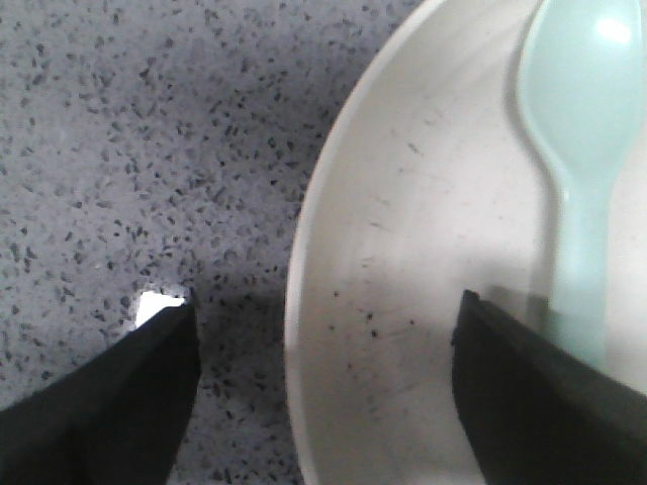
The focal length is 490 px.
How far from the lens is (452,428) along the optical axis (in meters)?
0.129

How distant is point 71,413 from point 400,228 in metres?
0.083

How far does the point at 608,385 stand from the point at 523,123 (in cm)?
7.3

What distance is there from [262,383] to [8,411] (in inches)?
2.69

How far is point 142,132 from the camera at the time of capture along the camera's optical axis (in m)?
0.131

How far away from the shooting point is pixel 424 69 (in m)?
0.115

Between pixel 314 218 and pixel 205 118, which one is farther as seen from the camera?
pixel 205 118

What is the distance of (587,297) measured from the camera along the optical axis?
0.400ft

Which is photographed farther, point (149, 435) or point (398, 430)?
point (398, 430)

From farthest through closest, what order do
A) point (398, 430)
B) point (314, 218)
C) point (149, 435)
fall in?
point (398, 430), point (314, 218), point (149, 435)

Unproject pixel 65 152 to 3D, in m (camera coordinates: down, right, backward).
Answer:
(-0.018, -0.068, -0.131)

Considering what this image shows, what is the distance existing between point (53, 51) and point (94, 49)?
11 mm

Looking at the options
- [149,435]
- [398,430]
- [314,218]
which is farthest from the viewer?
[398,430]

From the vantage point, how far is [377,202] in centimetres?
12.3

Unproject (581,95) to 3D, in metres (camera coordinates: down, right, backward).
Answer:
(-0.031, 0.063, -0.122)

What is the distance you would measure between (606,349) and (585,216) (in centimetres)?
3.7

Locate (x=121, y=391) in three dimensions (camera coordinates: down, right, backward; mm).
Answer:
(26, -31, -77)

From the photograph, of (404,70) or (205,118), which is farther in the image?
(205,118)

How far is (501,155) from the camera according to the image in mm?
131

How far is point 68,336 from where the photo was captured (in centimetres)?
12.9

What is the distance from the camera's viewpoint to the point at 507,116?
0.425 ft

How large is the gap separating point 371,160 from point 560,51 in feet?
0.176

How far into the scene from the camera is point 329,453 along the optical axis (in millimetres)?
113
